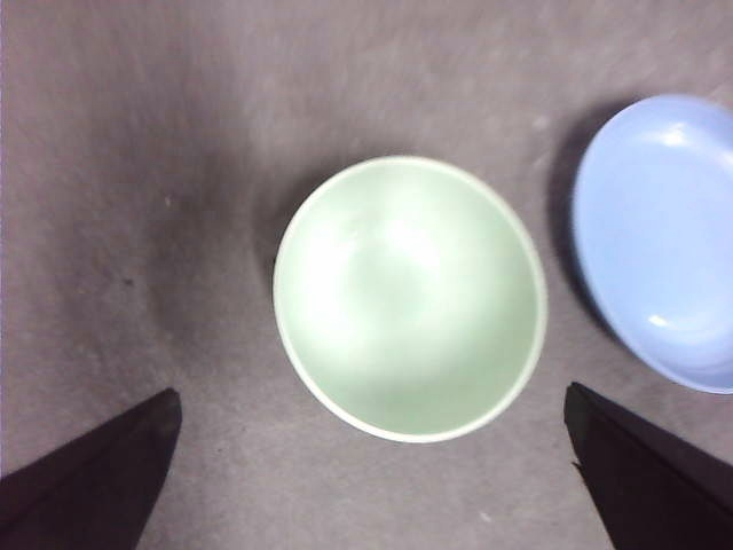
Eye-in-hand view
Question: How far must the jaws travel forward to reach the level of the plate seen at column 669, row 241?
Answer: 23.4 centimetres

Question: The plate sideways from the fingers: how far?
Answer: 19.8 centimetres to the right

Question: left or right of the gripper, the bowl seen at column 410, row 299?
Answer: right

Question: How far ahead along the tool axis is the bowl from the TCP?
Answer: 17.2 centimetres

